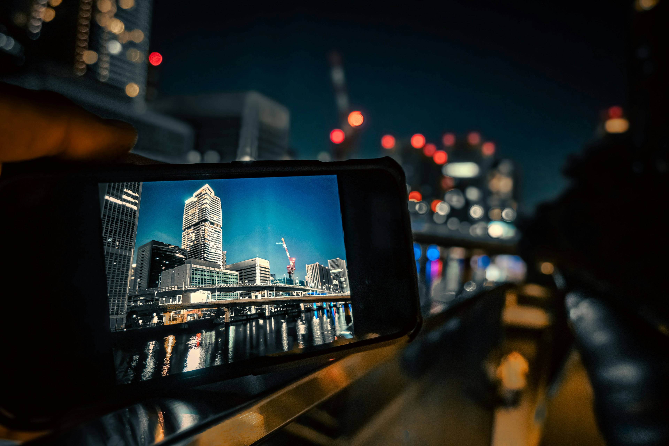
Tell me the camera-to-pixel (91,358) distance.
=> ~4.6 inches.
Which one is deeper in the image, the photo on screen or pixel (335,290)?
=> Pixel (335,290).
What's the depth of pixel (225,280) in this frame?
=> ~5.0 inches.
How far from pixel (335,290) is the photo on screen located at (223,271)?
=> ~1.8 inches.
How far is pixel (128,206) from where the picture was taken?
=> ~4.9 inches.
